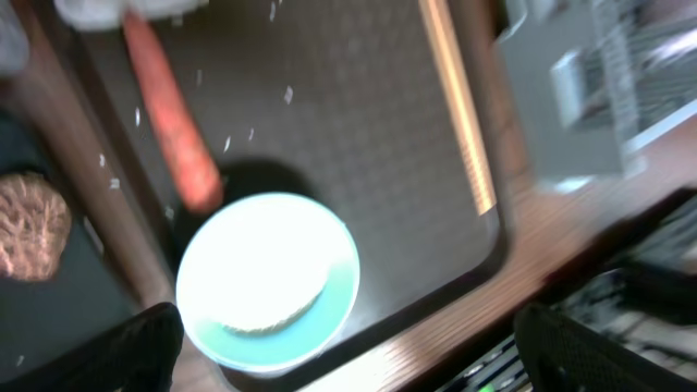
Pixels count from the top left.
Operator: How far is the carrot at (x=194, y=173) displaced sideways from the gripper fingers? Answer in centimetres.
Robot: 10.2 centimetres to the left
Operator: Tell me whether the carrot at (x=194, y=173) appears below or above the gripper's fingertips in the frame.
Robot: above
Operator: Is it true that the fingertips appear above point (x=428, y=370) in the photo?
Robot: yes
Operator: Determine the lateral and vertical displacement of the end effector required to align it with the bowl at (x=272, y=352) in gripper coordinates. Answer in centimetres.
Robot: 5.6 centimetres to the left; 14.2 centimetres down
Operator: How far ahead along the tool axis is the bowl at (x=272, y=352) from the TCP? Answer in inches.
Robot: 4.3 inches
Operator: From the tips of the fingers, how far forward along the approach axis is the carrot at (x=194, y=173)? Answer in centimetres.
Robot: 14.2 centimetres
